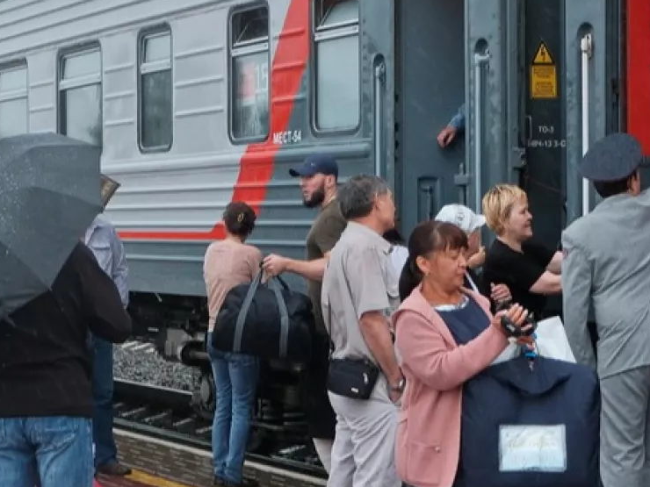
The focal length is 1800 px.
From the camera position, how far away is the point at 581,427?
600 cm

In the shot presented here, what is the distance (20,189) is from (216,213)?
581 centimetres

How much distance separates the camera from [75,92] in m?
13.5

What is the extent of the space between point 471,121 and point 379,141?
3.11 ft

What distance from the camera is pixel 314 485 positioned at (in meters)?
10.4

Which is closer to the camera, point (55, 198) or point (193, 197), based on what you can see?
point (55, 198)

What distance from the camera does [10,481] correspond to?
604 centimetres

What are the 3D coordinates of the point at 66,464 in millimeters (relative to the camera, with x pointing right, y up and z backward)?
(-869, -744, -5996)

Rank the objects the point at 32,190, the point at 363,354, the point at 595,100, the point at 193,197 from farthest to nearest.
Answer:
the point at 193,197
the point at 595,100
the point at 363,354
the point at 32,190

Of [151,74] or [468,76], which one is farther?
[151,74]

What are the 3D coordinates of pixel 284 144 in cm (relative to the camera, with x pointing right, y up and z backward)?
(-25, 60, -1086)

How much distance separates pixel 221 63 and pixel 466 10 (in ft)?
8.94

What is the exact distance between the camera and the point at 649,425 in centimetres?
769

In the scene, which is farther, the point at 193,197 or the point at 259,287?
the point at 193,197

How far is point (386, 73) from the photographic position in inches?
388

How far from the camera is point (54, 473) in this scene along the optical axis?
19.6ft

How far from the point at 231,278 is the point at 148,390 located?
228 inches

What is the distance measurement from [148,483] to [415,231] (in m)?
4.62

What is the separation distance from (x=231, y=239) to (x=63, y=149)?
3.88m

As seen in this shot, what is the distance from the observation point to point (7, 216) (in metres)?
5.80

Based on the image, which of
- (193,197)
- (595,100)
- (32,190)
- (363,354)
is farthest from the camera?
(193,197)

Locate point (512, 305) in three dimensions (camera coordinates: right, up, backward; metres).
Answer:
(0.63, -0.21, -6.04)

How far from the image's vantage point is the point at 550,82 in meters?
8.90
